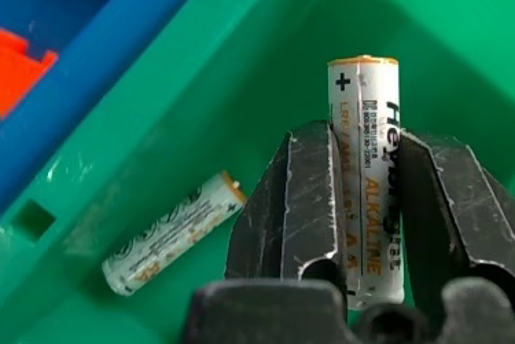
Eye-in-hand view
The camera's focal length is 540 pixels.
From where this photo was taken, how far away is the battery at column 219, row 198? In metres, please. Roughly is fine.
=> 0.18
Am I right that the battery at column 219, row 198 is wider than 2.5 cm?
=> No.
